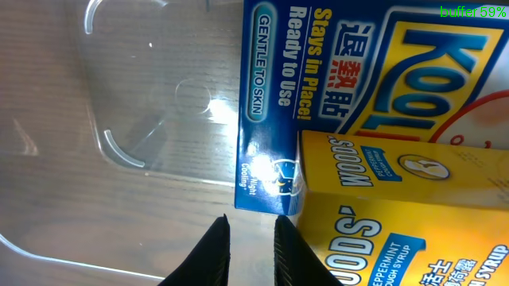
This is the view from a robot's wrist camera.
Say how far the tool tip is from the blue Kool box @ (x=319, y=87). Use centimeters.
6.1 cm
